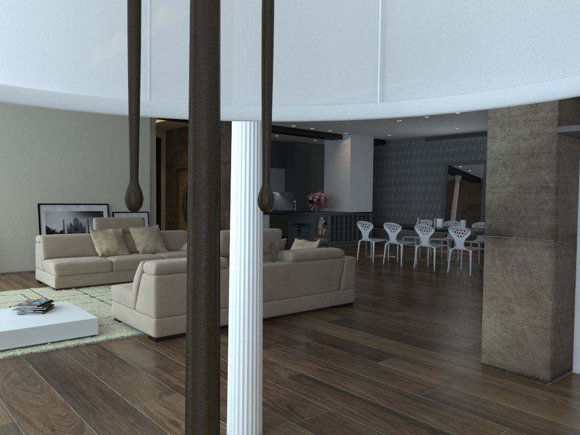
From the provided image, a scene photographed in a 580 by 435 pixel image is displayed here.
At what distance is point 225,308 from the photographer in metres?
4.81

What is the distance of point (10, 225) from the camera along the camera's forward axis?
8.19m

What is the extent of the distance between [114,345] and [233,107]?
13.6 ft

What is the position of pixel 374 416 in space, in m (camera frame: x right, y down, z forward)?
(0.49, 1.16, 2.94)

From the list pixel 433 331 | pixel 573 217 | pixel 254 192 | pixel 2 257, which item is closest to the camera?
pixel 254 192

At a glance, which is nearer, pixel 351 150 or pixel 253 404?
pixel 253 404

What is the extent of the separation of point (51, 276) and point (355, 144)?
884cm

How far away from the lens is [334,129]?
12.5 metres

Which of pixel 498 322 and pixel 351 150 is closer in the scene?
pixel 498 322

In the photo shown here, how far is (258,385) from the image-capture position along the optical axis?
8.69ft

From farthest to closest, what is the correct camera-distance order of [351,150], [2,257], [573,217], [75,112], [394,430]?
[351,150] > [75,112] > [2,257] > [573,217] > [394,430]

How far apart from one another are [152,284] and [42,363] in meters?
1.02

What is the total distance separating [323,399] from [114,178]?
725 cm

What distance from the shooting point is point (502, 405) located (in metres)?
3.12

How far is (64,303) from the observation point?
5041 millimetres

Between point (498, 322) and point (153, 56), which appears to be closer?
point (153, 56)

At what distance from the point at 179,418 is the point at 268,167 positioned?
293cm

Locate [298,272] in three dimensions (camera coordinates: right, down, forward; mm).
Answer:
(88, 585, 5378)

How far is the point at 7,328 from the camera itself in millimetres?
4072

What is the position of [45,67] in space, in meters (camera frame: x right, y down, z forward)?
(-0.26, -0.16, 0.53)

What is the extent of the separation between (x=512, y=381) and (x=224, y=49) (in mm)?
3636

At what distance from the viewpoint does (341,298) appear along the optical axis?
582 cm

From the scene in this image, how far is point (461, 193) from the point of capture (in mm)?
12782
